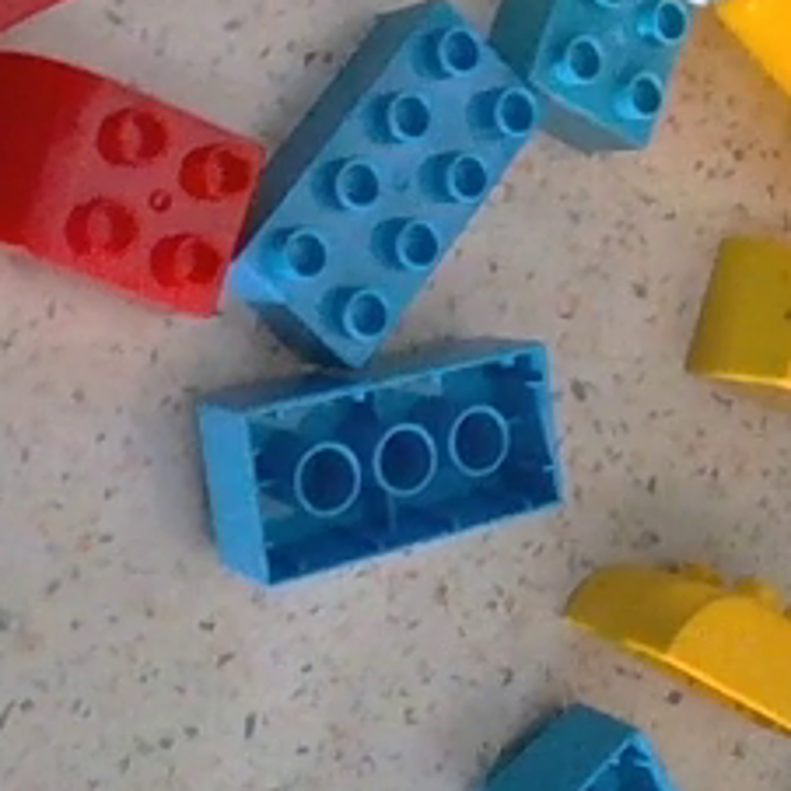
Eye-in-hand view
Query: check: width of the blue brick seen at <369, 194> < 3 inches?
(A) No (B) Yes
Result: (B)
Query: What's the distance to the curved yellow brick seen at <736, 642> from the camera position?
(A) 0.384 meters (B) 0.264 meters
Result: (B)
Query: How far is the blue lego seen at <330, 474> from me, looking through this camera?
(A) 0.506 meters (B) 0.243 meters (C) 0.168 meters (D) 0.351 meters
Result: (B)
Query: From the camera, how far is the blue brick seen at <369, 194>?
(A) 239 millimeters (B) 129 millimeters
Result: (A)
